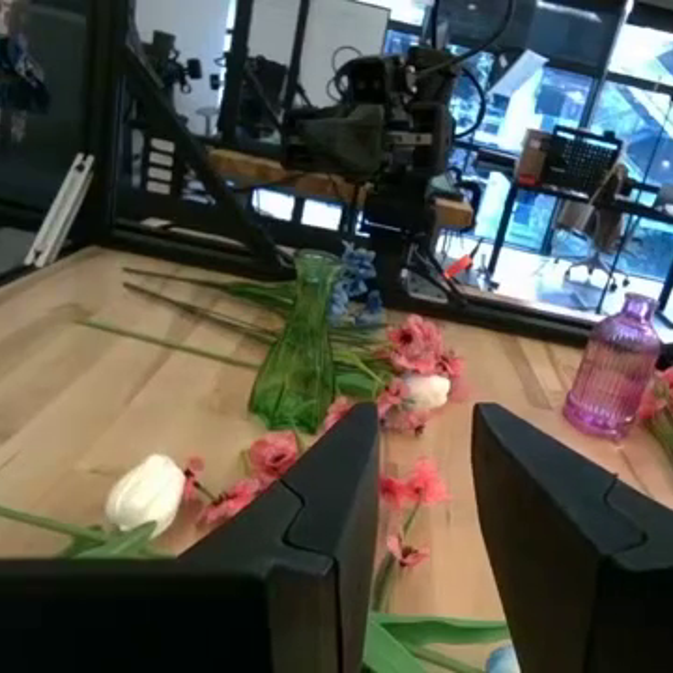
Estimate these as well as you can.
Q1. One person says the green vase is left of the leaf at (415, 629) in the camera view; another says right. Which word did the correct person use: left or right?
A1. left

Q2. To stretch a string straight from the camera to one object, which needs the shorter string, the green vase or the leaf?
A2. the leaf

Q3. A laser rangefinder at the camera fires one pulse that strikes both the leaf and the green vase. Does the reflection off the leaf come back later?
A3. no

Q4. Asked to hand over the right-hand one of the two as seen in the picture, which would you give, the green vase or the leaf?
A4. the leaf

